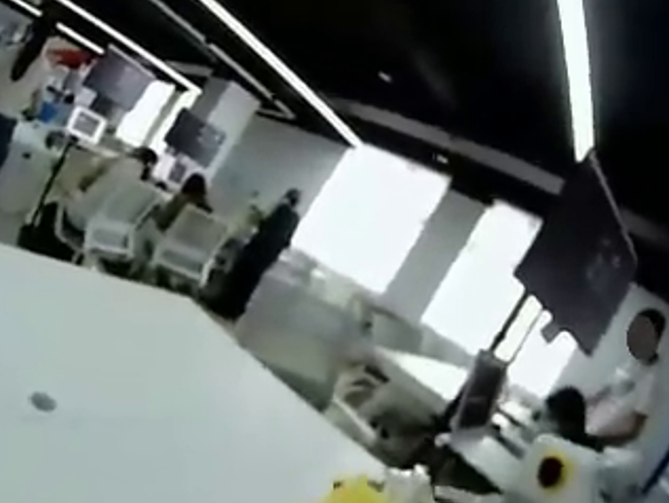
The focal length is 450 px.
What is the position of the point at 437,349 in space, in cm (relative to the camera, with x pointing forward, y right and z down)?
(465.4, 111.1, 105.5)

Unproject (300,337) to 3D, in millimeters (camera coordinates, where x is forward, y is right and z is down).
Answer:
(1703, -133, 327)

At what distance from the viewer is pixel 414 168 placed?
5671 millimetres

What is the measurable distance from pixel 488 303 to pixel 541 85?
2.576 metres

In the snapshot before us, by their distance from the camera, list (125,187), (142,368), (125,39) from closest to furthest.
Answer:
(142,368), (125,187), (125,39)

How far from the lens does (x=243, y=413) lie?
830 millimetres

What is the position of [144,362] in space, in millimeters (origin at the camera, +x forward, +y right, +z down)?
(798, -375, 203)

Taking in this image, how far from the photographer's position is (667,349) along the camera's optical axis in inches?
134.00

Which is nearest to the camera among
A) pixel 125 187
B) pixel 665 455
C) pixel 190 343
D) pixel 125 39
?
pixel 190 343

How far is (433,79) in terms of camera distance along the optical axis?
12.610ft

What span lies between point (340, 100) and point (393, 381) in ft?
12.709

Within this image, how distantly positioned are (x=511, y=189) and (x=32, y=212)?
14.793ft

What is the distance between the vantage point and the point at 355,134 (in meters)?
5.859

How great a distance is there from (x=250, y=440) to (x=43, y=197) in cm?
285.4

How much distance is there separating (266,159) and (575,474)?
665.5cm

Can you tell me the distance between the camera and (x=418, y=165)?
18.539ft

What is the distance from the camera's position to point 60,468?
1.323ft

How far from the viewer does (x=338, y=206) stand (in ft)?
19.401

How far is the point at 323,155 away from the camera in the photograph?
6.194m

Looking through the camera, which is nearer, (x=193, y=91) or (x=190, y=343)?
(x=190, y=343)

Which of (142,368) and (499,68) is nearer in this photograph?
(142,368)

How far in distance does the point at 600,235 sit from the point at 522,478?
3.175ft

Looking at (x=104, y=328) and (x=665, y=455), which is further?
(x=665, y=455)
